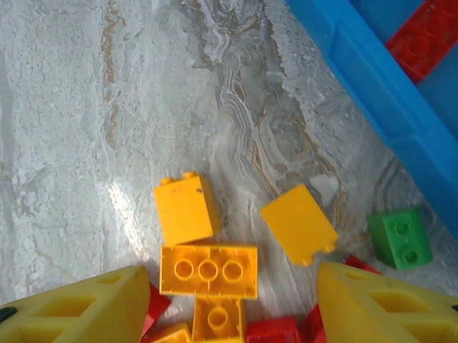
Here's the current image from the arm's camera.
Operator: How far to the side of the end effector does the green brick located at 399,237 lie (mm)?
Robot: right 97
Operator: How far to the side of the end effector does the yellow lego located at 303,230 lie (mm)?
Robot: right 42
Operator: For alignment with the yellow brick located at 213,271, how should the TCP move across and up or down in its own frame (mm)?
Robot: left 11, then down 64
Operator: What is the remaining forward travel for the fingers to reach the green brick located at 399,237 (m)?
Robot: 0.059
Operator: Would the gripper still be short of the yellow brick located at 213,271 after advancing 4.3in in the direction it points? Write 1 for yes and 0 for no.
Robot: 0
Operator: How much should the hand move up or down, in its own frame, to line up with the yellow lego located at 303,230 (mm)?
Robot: down 30
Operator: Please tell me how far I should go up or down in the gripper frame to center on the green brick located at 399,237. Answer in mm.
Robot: down 31
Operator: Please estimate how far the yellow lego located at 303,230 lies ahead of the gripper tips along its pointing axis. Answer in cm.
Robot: 6.5
